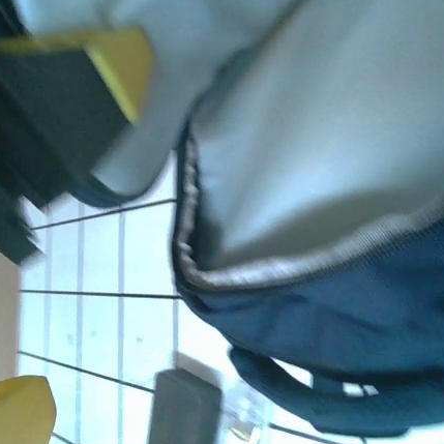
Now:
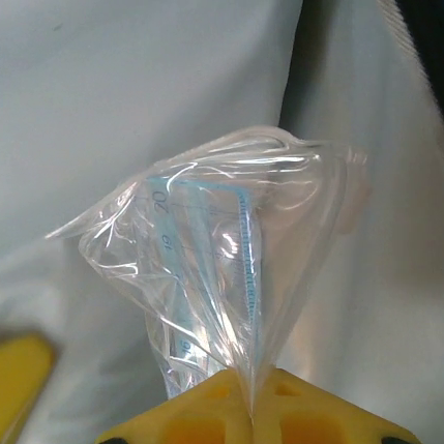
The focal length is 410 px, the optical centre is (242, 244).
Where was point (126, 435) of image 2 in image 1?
on the gripper
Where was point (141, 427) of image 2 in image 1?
on the gripper
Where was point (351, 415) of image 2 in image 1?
on the gripper
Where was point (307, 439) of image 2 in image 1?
on the gripper
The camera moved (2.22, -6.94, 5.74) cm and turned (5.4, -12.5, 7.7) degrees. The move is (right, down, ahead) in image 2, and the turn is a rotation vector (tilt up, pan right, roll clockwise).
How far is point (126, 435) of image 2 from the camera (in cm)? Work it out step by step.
In image 1: it moves with the camera, so can't triangulate
Depth ≈ 6.4 cm
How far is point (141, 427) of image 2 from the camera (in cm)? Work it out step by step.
In image 1: it moves with the camera, so can't triangulate
Depth ≈ 6.6 cm
